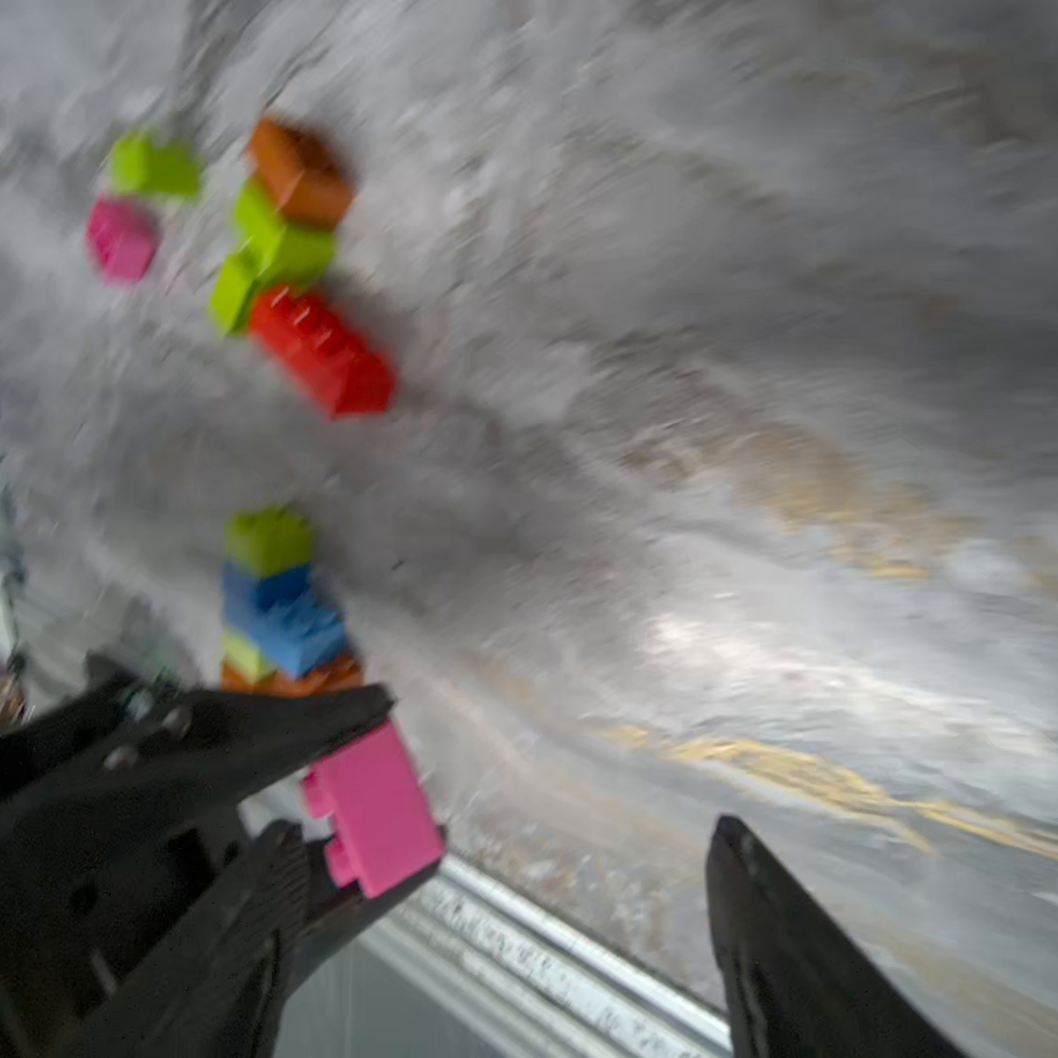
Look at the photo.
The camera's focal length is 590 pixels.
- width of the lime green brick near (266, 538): 43 millimetres.
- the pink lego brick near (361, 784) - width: 22 millimetres.
